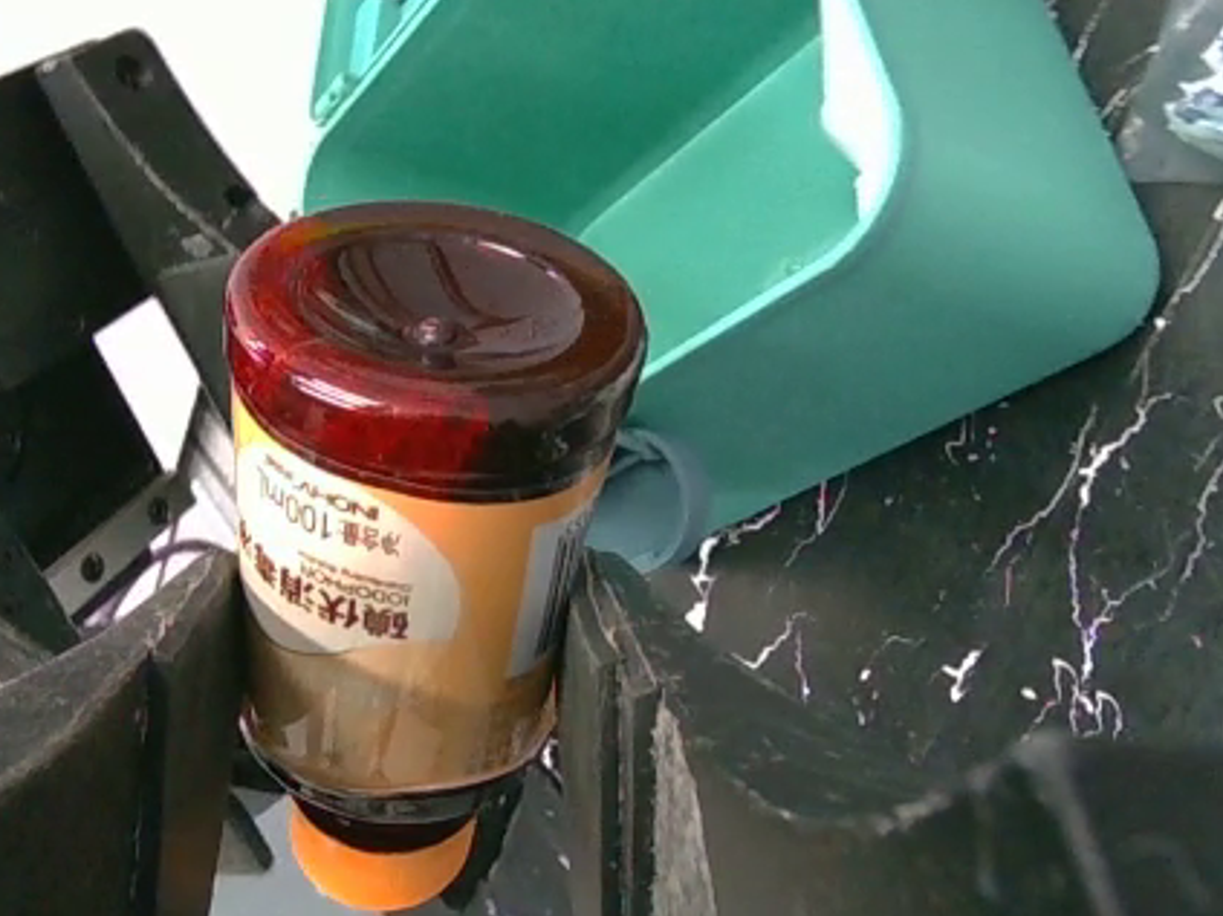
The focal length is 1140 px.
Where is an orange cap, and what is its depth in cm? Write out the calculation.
Position in the image: (365, 879)
Endpoints: (296, 855), (460, 868)
Size in pixels = √((460 - 296)² + (868 - 855)²) = 165 px
True size ≈ 2.4 cm
Distance from the camera = focal length · true size / size in pixels = 1140 · 2.4 / 165 = 16.6 cm
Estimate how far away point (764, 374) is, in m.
0.257
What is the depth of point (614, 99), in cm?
38.9
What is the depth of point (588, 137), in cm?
40.8
